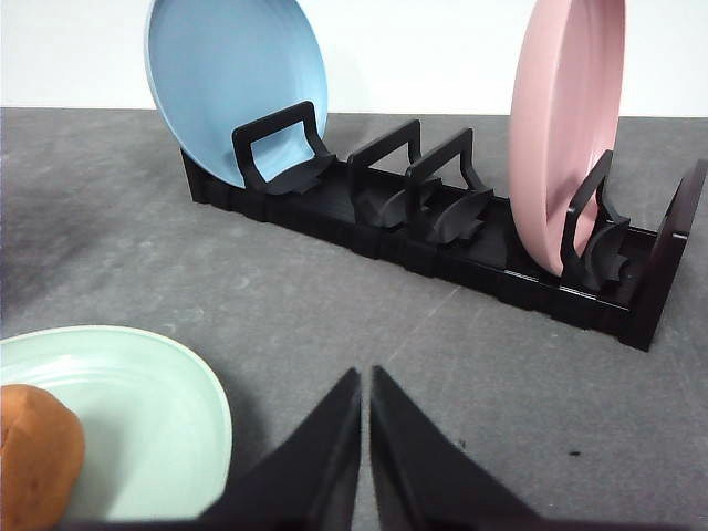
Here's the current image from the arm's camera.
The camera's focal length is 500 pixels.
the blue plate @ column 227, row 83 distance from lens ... 46.1 cm.
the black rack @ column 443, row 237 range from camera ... 37.3 cm.
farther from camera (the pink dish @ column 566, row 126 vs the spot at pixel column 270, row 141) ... The spot at pixel column 270, row 141.
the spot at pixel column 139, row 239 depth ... 42.7 cm.
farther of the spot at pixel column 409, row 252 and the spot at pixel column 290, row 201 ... The spot at pixel column 290, row 201.
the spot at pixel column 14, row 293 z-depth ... 36.5 cm.
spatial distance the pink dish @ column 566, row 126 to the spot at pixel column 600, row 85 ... 4.8 cm.
